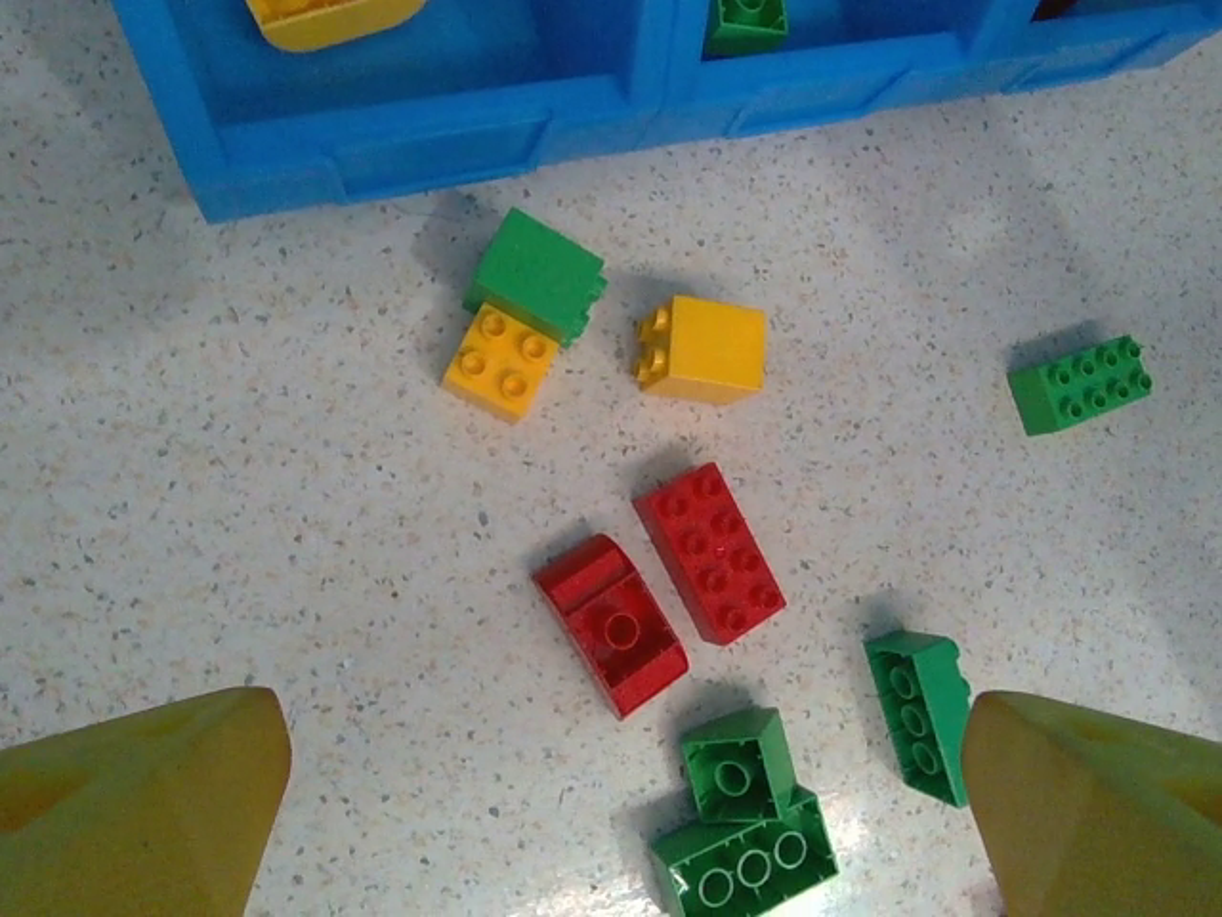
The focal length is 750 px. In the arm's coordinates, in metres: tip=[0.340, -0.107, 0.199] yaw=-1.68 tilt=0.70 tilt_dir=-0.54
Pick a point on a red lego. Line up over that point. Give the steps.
Red lego: pixel (694, 520)
Going straight down, the gripper lands at: (455, 626)
Offset right in the picture ≈ 0.085 m
Offset up in the picture ≈ 0.040 m
Picture right, in the arm's axes = (cos(yaw), sin(yaw)) = (cos(-1.68), sin(-1.68)) = (-0.109, -0.994)
Picture up, in the arm's axes = (-sin(yaw), cos(yaw)) = (0.994, -0.109)
Move = offset right · picture right + offset up · picture up = 0.085 · (-0.109, -0.994) + 0.040 · (0.994, -0.109) = (0.030, -0.089) m
Target = tip + move = (0.340, -0.107) + (0.030, -0.089) = (0.370, -0.196) m
Distance to move = √(0.030² + (-0.089)²) = 0.094 m
Lined up before moving (within 0.02 m)? 0.094 ≥ 0.02, so no
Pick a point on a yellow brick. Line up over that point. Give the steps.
Yellow brick: pixel (701, 348)
Going straight down, the gripper lands at: (455, 626)
Offset right in the picture ≈ 0.082 m
Offset up in the picture ≈ 0.103 m
Picture right, in the arm's axes = (cos(yaw), sin(yaw)) = (cos(-1.68), sin(-1.68)) = (-0.109, -0.994)
Picture up, in the arm's axes = (-sin(yaw), cos(yaw)) = (0.994, -0.109)
Move = offset right · picture right + offset up · picture up = 0.082 · (-0.109, -0.994) + 0.103 · (0.994, -0.109) = (0.093, -0.093) m
Target = tip + move = (0.340, -0.107) + (0.093, -0.093) = (0.433, -0.200) m
Distance to move = √(0.093² + (-0.093)²) = 0.132 m
Lined up before moving (within 0.02 m)? 0.132 ≥ 0.02, so no
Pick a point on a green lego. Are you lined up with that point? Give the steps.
Green lego: pixel (1062, 392)
Going straight down, the gripper lands at: (455, 626)
Offset right in the picture ≈ 0.270 m
Offset up in the picture ≈ 0.103 m
Picture right, in the arm's axes = (cos(yaw), sin(yaw)) = (cos(-1.68), sin(-1.68)) = (-0.109, -0.994)
Picture up, in the arm's axes = (-sin(yaw), cos(yaw)) = (0.994, -0.109)
Move = offset right · picture right + offset up · picture up = 0.270 · (-0.109, -0.994) + 0.103 · (0.994, -0.109) = (0.073, -0.280) m
Target = tip + move = (0.340, -0.107) + (0.073, -0.280) = (0.413, -0.387) m
Distance to move = √(0.073² + (-0.280)²) = 0.289 m
Lined up (within 0.02 m)? 0.289 ≥ 0.02, so no
